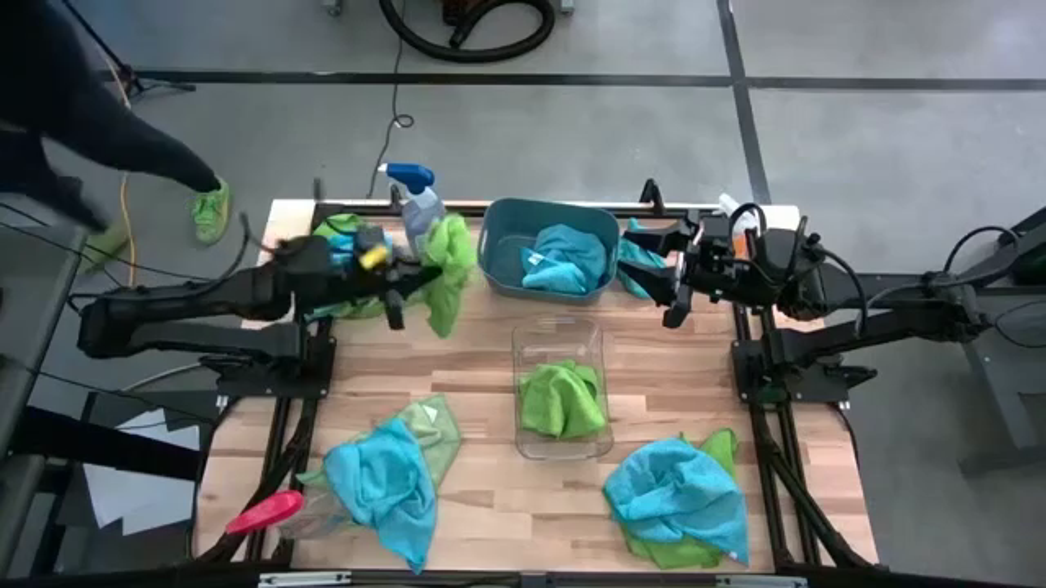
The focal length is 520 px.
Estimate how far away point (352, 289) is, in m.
0.747
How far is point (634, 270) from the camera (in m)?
0.682
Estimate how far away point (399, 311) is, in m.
0.709
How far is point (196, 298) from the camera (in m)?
0.715
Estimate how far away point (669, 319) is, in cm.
65.0
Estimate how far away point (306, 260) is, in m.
0.667
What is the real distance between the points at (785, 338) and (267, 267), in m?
0.838
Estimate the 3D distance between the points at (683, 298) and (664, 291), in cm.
3.9
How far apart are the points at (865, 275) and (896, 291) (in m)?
0.042
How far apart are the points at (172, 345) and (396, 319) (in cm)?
38.2
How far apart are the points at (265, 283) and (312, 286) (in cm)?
8.3
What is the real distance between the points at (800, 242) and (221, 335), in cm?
86.2
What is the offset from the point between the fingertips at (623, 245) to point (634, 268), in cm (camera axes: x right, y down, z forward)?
1.0, 3.2, -2.6
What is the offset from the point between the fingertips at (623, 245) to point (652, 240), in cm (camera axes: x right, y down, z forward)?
4.4, -0.8, 1.8
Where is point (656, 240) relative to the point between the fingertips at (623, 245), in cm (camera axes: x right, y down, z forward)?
4.9, -0.8, 1.7
